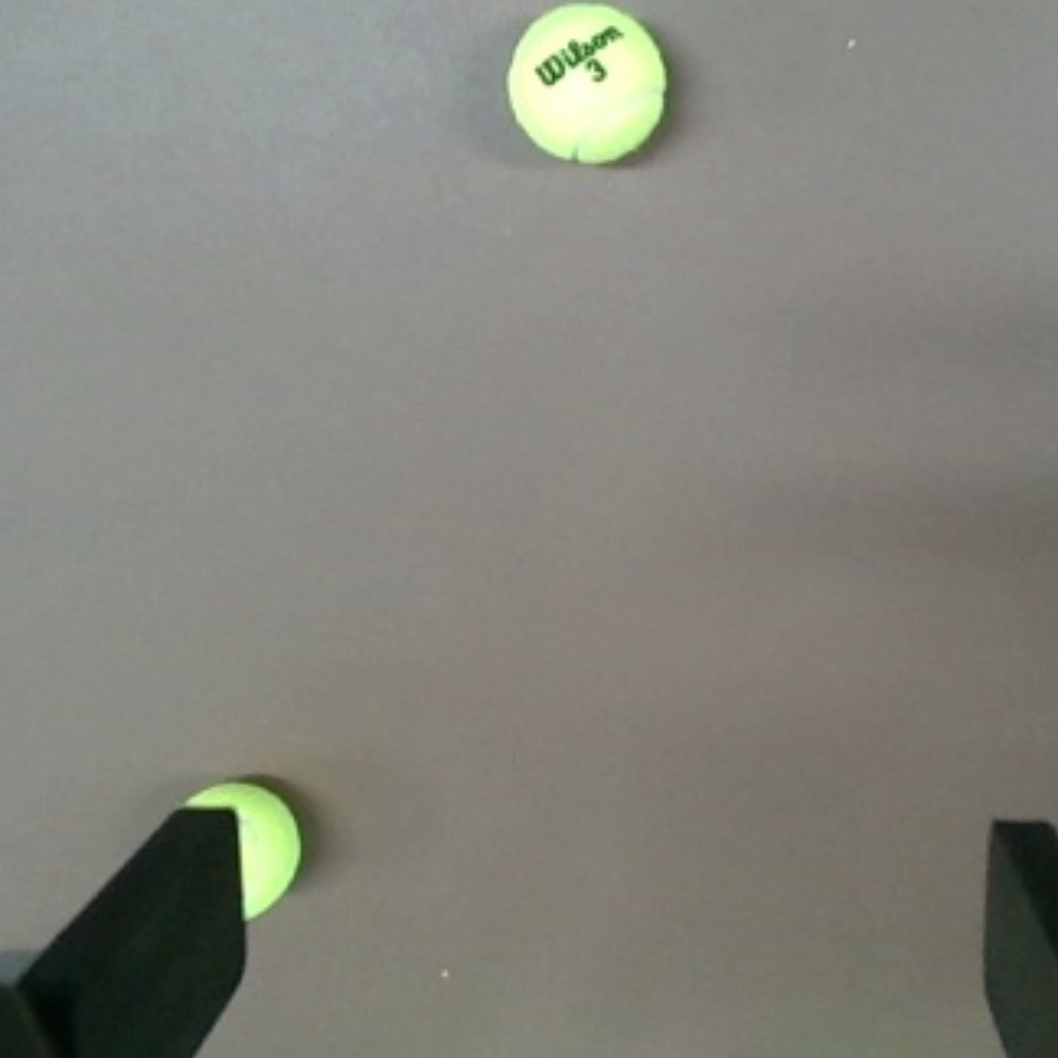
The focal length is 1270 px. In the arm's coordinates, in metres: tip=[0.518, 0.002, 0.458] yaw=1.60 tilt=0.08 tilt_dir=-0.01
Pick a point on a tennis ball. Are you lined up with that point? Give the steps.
Tennis ball: at (589, 63)
Spot straight below the gripper: (677, 385)
Error right in the picture ≈ -0.033 m
Error up in the picture ≈ 0.147 m
Picture right, in the arm's axes = (cos(yaw), sin(yaw)) = (cos(1.60), sin(1.60)) = (-0.029, 1.000)
Picture up, in the arm's axes = (-sin(yaw), cos(yaw)) = (-1.000, -0.029)
Move = error right × picture right + error up × picture up = -0.033 × (-0.029, 1.000) + 0.147 × (-1.000, -0.029) = (-0.146, -0.037) m
Goal = tip + move = (0.518, 0.002) + (-0.146, -0.037) = (0.372, -0.035) m
Length of the move = √((-0.146)² + (-0.037)²) = 0.151 m
Lined up (within 0.02 m)? 0.151 ≥ 0.02, so no
